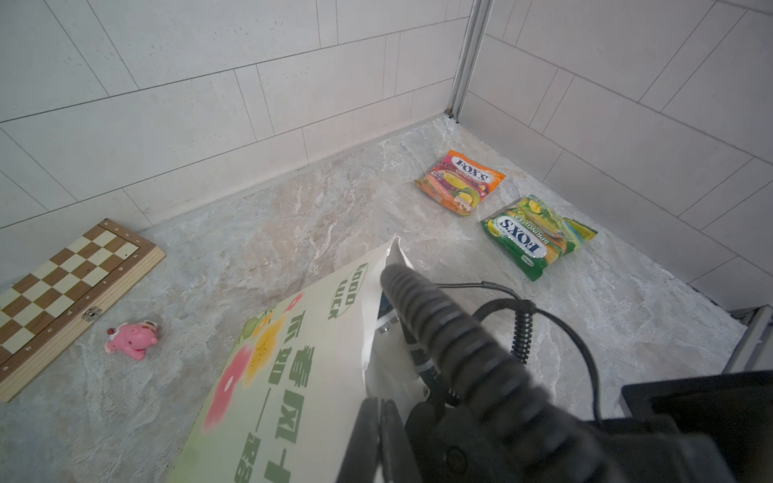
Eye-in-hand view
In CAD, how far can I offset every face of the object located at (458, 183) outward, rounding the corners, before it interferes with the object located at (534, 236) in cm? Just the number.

3

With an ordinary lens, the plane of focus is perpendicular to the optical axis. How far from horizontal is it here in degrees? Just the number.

39

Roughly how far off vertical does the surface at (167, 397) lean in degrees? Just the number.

90

